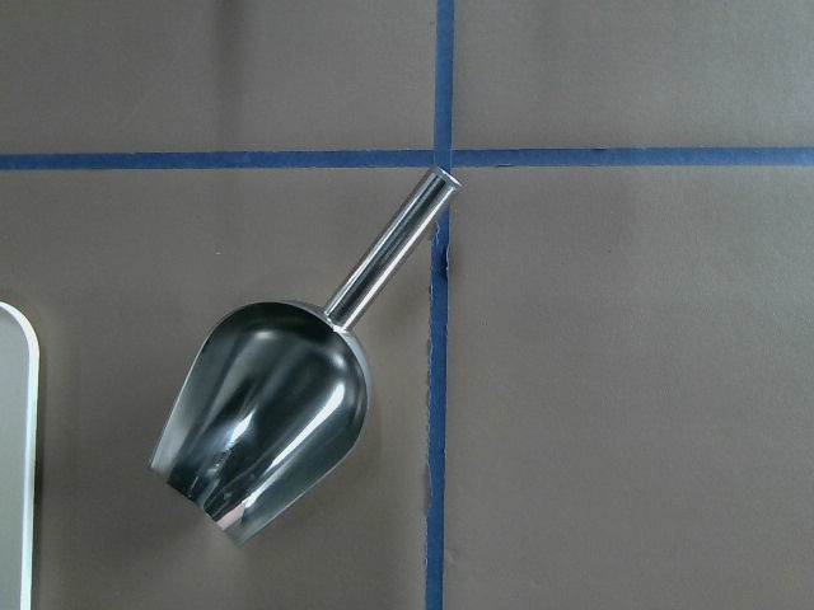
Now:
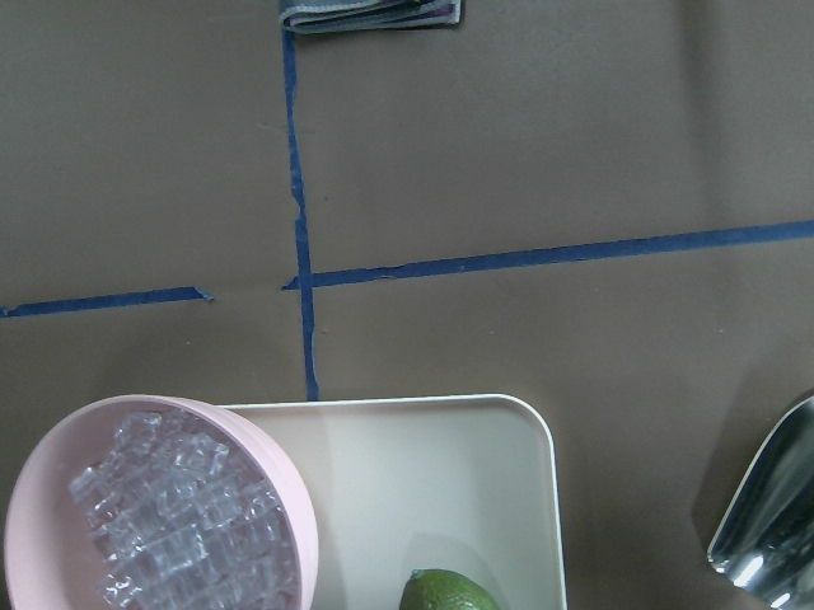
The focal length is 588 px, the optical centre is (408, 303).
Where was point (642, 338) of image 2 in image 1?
[146, 254]
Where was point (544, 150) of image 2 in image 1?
[78, 51]
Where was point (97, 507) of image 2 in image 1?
out of view
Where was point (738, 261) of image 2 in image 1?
[241, 184]
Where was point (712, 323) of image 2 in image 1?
[211, 245]
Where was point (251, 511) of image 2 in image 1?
out of view
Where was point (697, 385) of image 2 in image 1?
[191, 306]
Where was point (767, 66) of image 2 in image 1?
out of view
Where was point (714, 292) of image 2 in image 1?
[216, 214]
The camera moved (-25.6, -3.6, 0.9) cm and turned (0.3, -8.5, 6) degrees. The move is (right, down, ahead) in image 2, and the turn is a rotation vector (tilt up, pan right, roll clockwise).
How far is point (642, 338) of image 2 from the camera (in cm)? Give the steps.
Match in image 1: (146, 254)
Lens distortion: small
Corrected for the turn = (146, 254) rotated by (-0.3, 8.5, -6) degrees = (241, 281)
Disparity in x = 241 − 642 = -401 px
Pixels from centre = 241 − 408 = -167 px
Depth = (focal length × move right − pixels from centre × move ahead) / disparity = (588 × (-25.6) − (-167) × 0.9) / (-401) = (-15052.8 − (-150.3)) / (-401) = -14902.5 / (-401) = 37.2 cm
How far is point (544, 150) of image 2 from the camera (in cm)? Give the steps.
Match in image 1: (78, 51)
Lens distortion: small
Corrected for the turn = (78, 51) rotated by (-0.3, 8.5, -6) degrees = (163, 101)
Disparity in x = 163 − 544 = -381 px
Pixels from centre = 163 − 408 = -245 px
Depth = (focal length × move right − pixels from centre × move ahead) / disparity = (588 × (-25.6) − (-245) × 0.9) / (-381) = (-15052.8 − (-220.5)) / (-381) = -14832.3 / (-381) = 38.9 cm
